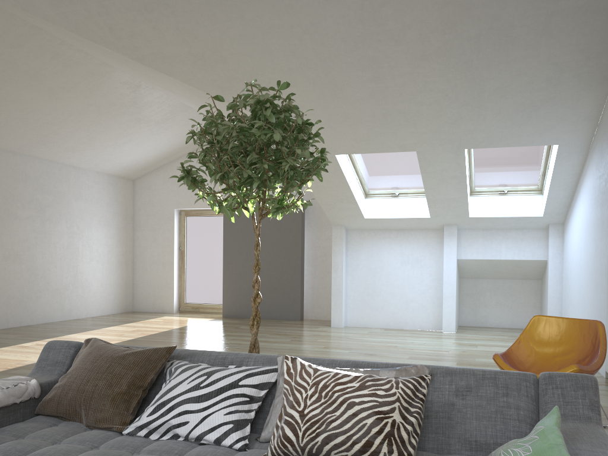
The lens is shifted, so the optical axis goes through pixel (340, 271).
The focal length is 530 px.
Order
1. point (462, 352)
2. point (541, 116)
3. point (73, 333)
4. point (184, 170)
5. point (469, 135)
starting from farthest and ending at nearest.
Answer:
1. point (73, 333)
2. point (462, 352)
3. point (469, 135)
4. point (541, 116)
5. point (184, 170)

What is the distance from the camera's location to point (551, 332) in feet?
12.8

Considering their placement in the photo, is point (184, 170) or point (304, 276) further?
point (304, 276)

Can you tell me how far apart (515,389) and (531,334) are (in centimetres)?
209

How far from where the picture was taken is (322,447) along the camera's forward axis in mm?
1738

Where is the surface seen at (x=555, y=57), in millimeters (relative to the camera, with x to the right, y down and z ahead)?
(1976, -1971, 4844)

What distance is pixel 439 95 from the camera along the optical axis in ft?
18.1

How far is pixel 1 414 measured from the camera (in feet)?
7.12

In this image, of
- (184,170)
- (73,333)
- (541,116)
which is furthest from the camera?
(73,333)

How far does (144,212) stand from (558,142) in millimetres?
8284

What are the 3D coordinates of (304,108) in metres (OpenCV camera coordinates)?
(-0.41, -1.85, 5.98)

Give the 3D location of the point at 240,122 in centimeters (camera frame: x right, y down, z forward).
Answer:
(-49, -73, 256)

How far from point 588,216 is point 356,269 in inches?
153

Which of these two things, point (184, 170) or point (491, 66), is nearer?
point (184, 170)

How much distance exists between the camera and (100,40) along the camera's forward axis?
5.31 meters

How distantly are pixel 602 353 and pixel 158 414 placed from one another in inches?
111

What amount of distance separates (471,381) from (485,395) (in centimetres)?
7

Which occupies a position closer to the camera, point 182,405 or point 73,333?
point 182,405

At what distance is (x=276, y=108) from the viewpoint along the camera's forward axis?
2.42m

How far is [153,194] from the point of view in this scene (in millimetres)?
10977

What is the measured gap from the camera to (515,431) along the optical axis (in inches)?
75.8

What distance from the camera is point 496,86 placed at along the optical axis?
17.4ft

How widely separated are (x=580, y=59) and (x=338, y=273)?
5.01 meters
